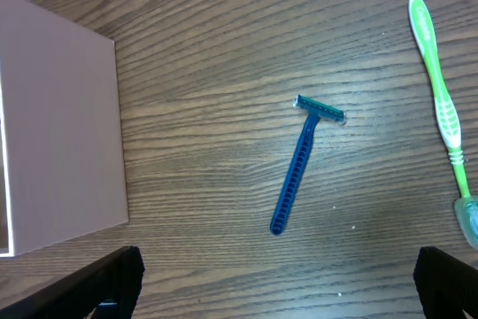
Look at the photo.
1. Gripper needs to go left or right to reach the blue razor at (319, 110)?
Right, I think.
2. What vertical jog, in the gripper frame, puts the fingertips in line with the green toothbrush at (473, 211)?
It's 4.1 cm down.
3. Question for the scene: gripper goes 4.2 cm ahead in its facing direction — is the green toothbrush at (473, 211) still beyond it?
Yes
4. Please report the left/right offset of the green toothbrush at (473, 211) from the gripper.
It comes to 13.3 cm right.
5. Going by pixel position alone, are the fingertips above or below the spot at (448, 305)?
The fingertips appear above the spot at (448, 305) in the 2D image.
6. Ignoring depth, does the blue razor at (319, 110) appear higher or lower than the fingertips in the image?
In the image, the blue razor at (319, 110) appears higher than the fingertips.
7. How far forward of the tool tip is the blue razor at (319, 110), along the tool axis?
Estimated 15.2 cm.
